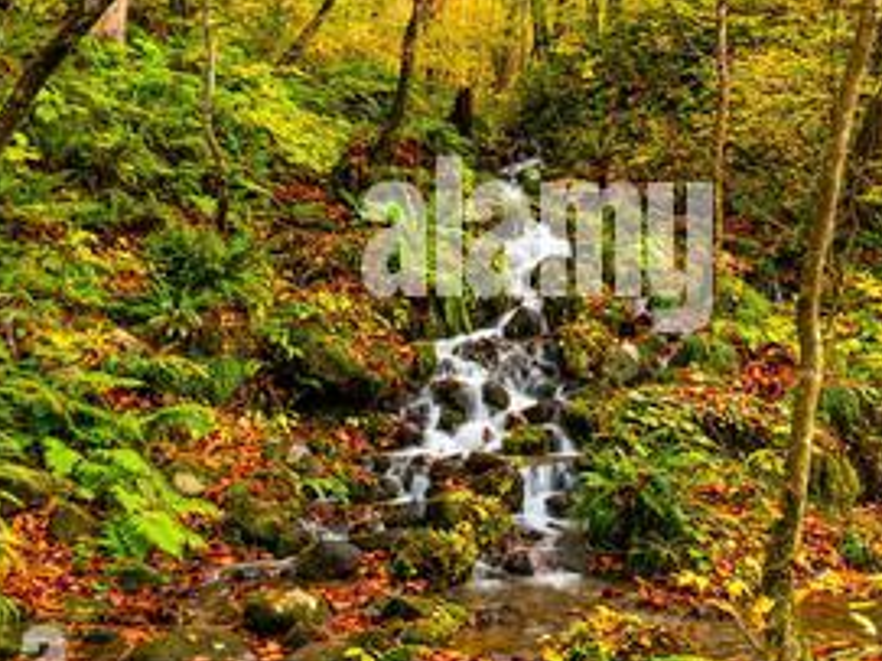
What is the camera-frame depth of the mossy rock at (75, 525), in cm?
672.3
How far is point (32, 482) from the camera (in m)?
6.742
